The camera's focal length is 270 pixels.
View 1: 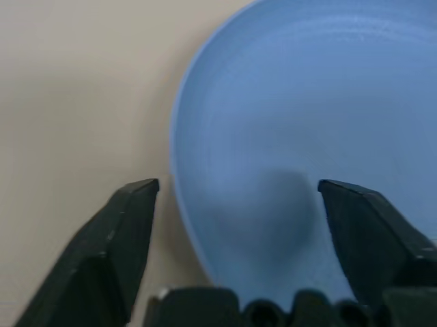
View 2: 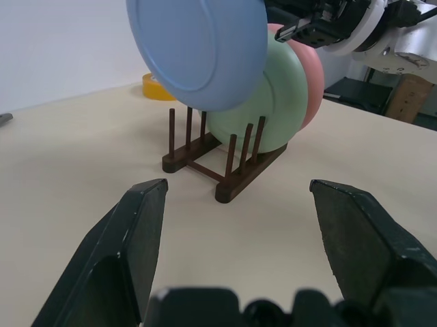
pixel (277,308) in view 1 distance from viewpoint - 62 mm
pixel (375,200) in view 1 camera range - 75 mm
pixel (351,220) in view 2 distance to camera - 75 mm
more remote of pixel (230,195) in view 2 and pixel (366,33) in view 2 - Pixel (230,195) in view 2
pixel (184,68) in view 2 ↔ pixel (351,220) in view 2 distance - 235 mm
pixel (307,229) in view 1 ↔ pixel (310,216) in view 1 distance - 5 mm
